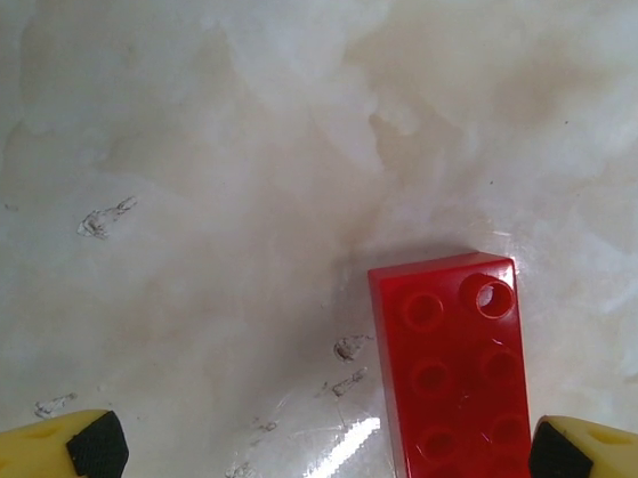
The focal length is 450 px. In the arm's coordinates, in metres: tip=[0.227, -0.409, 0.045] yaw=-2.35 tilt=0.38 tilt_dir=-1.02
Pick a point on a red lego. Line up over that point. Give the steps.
Red lego: pixel (447, 316)
Going straight down, the gripper lands at: (315, 387)
Error right in the image ≈ 0.029 m
Error up in the image ≈ 0.023 m
Image right, in the arm's axes = (cos(yaw), sin(yaw)) = (cos(-2.35), sin(-2.35)) = (-0.703, -0.711)
Image up, in the arm's axes = (-sin(yaw), cos(yaw)) = (0.711, -0.703)
Move = error right × image right + error up × image up = 0.029 × (-0.703, -0.711) + 0.023 × (0.711, -0.703) = (-0.004, -0.037) m
New position = tip + move = (0.227, -0.409) + (-0.004, -0.037) = (0.223, -0.446) m
Distance to move = √((-0.004)² + (-0.037)²) = 0.037 m
Lined up before the move (within 0.02 m)? 0.037 ≥ 0.02, so no
